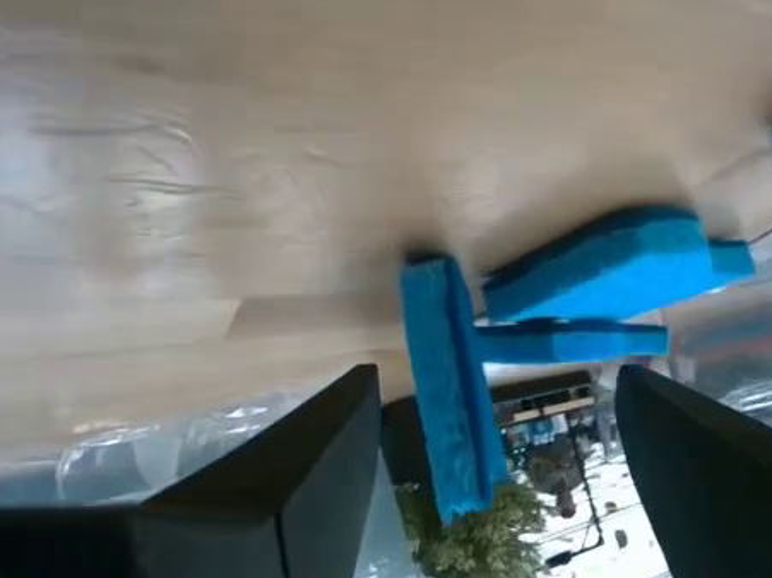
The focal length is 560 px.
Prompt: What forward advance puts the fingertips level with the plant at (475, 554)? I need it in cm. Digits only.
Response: 26.2

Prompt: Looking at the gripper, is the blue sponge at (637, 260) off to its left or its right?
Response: right

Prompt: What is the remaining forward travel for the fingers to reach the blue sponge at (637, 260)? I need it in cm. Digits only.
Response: 6.6

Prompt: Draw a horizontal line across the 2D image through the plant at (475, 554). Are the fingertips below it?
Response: no

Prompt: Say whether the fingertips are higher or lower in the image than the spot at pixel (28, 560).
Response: higher

